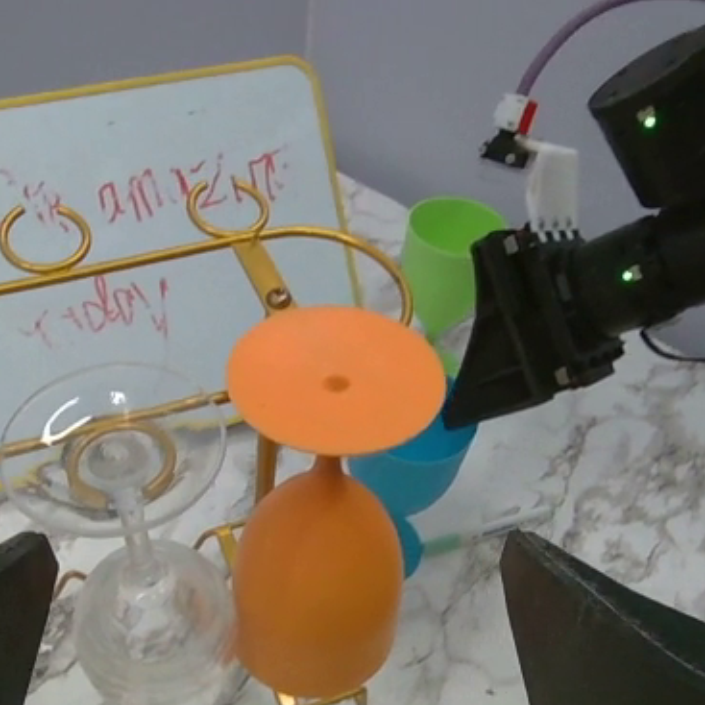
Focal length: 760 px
**Question:** Determine if the end effector, advanced 44 cm along its pointing direction, would still be short of the gold rack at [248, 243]. Return JSON.
**Answer:** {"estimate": false}

**Question:** Determine whether the gripper is lined up with the gold rack to a tolerance of 4 cm. Return JSON.
**Answer:** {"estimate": false}

